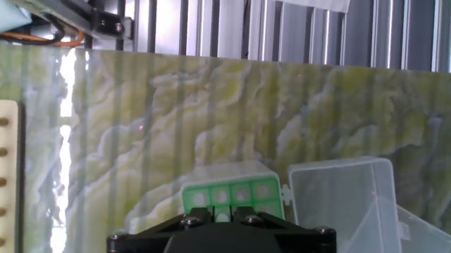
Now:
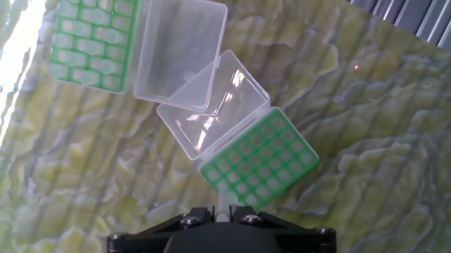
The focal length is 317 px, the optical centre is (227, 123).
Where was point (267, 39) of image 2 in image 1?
[388, 146]
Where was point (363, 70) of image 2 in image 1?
out of view
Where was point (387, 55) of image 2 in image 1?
out of view
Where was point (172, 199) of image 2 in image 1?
out of view
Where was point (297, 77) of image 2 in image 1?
[440, 176]
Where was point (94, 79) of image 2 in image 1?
out of view
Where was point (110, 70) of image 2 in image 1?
out of view
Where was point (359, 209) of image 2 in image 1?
out of view
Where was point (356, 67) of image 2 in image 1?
out of view
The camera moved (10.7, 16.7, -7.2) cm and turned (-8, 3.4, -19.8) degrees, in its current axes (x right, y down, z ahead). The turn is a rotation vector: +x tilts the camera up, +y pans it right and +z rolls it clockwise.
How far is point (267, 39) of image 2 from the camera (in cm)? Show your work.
Match in image 1: (388, 146)
Lens distortion: small
Without the rotation = (388, 146) rotated by (8, -3.4, 19.8) degrees = (355, 151)
Shift in y = 151 - 39 = 112 px
Pixels from centre = 151 - 123 = 28 px
Depth = (focal length * move down - pixels from centre * move ahead) / shift = (317 * 16.7 - 28 * (-7.2)) / 112 = (5293.9 - (-201.6)) / 112 = 5495.5 / 112 = 49.1 cm
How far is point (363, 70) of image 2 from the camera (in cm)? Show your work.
Match in image 1: out of view, so can't triangulate
Depth: about 50.9 cm
